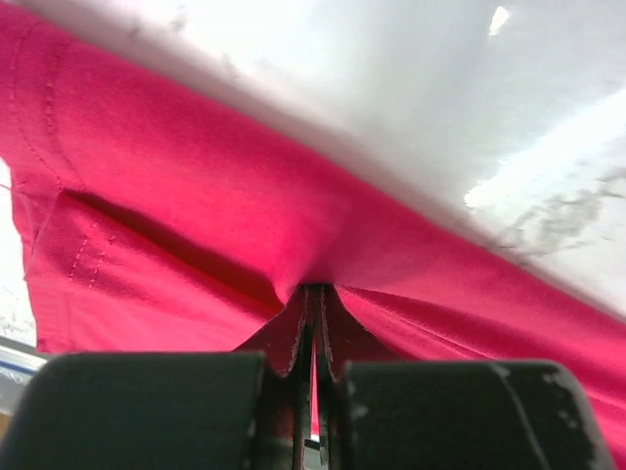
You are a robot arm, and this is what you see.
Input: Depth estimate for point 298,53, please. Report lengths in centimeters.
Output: roughly 7.9 cm
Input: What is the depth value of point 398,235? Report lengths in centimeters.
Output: roughly 11.2 cm
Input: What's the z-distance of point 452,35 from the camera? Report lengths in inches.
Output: roughly 2.8 in
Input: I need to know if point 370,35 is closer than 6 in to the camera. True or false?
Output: true
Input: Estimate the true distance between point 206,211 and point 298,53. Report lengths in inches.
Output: roughly 2.4 in
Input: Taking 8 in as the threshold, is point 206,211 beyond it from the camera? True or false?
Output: false
